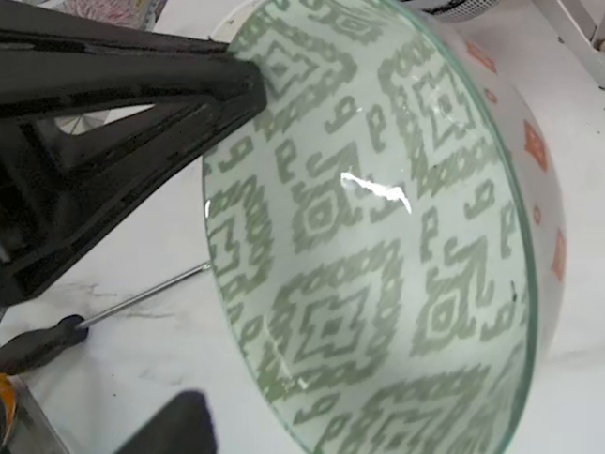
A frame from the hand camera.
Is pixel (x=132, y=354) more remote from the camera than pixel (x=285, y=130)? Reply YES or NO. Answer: YES
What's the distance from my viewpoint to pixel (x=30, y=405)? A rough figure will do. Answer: 66 centimeters
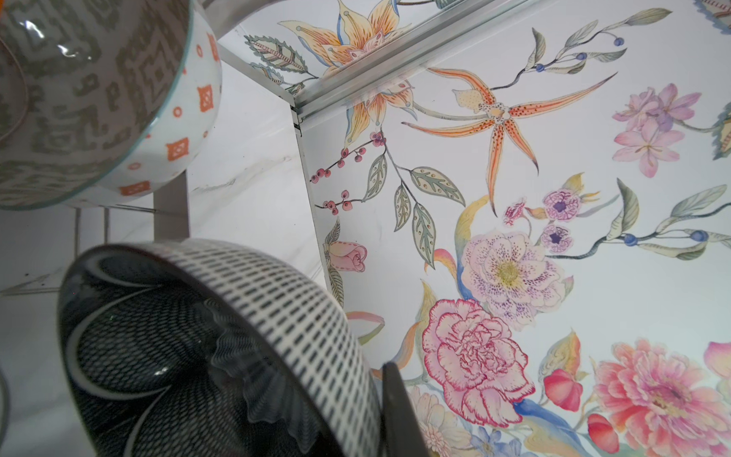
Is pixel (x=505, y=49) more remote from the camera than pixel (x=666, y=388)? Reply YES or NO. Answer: YES
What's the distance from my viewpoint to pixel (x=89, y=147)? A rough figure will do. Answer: 15 centimeters
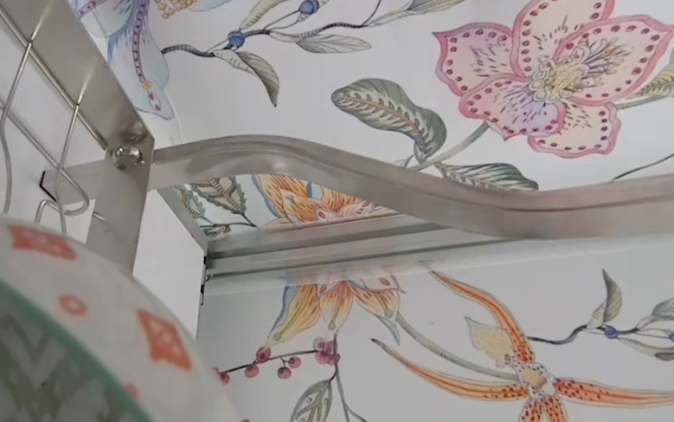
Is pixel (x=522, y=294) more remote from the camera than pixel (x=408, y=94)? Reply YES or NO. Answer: YES
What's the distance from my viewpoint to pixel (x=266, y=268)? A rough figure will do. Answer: 59 centimeters
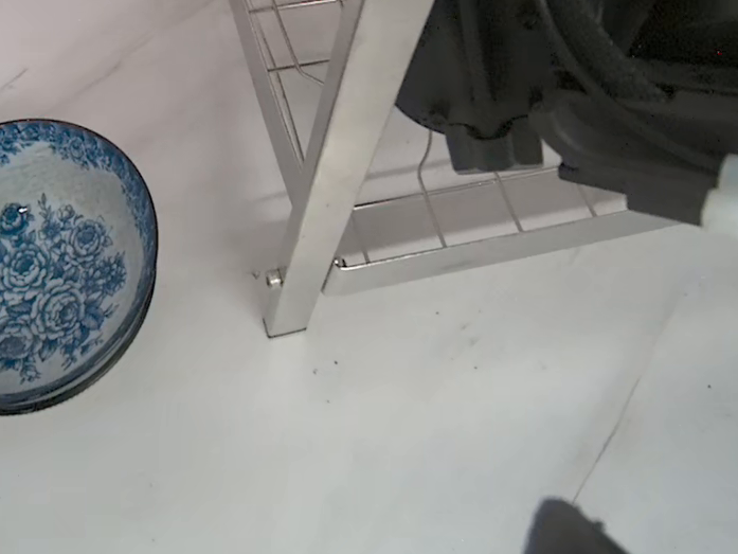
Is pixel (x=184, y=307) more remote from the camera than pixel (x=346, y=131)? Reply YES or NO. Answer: YES
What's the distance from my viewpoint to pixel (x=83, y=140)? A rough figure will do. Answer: 29 centimeters
